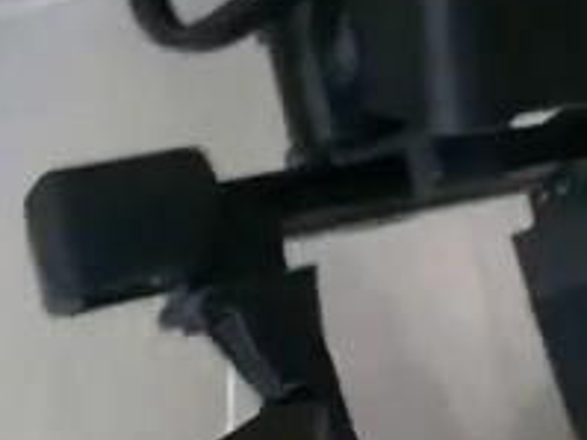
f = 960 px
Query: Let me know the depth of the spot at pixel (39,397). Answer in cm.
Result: The camera is 34.0 centimetres from the spot at pixel (39,397).
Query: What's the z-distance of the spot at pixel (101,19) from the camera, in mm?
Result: The camera is 501 millimetres from the spot at pixel (101,19).
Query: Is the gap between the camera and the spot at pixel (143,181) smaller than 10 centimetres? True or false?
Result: False.
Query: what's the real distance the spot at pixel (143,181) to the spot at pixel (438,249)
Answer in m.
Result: Straight line: 0.179 metres.
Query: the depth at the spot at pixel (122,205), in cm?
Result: That's 20.6 centimetres.
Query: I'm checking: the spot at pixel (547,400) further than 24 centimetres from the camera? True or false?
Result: True.
